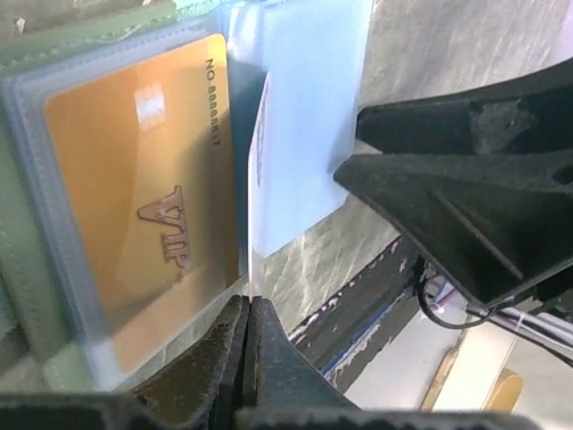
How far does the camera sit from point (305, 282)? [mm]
approximately 259 millimeters
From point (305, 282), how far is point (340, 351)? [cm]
approximately 10.0 centimeters
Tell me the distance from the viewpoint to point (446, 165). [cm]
approximately 18.7 centimeters
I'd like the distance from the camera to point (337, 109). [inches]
approximately 7.9 inches
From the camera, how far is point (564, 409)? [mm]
approximately 908 millimeters
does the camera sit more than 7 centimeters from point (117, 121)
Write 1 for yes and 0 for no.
1
